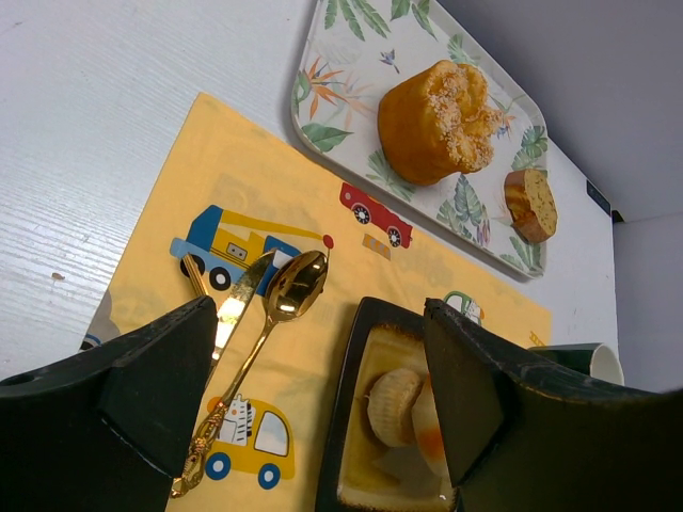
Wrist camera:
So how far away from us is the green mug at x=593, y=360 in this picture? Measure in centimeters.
44.0 cm
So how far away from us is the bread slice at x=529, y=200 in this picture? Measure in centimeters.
57.9 cm
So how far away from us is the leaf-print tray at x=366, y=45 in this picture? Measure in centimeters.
47.1 cm
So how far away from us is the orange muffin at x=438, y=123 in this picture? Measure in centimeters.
39.2 cm
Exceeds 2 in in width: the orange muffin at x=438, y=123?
yes
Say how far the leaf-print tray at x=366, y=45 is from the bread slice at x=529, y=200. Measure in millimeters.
304 mm
